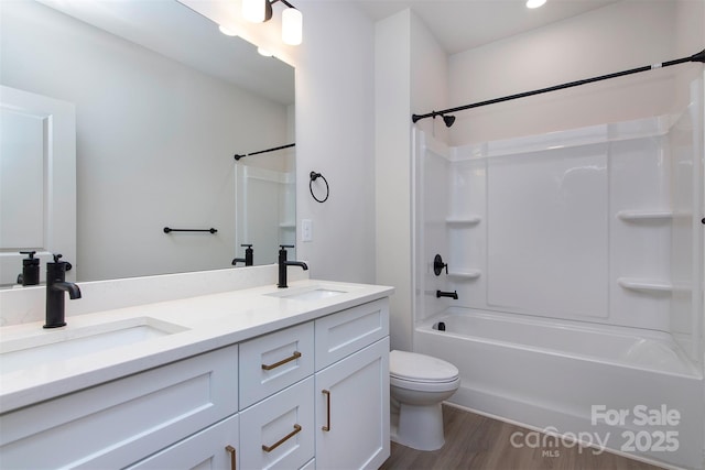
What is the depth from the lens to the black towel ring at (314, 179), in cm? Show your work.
Edges: (319, 172), (319, 203)
True size across the line of sight ≈ 17.7 cm
Apparent size = 203 - 172 = 31 px
Focal length ≈ 330 px
Distance from the camera = focal length × true size / apparent size = 330 × 17.7 / 31 = 188.4 cm
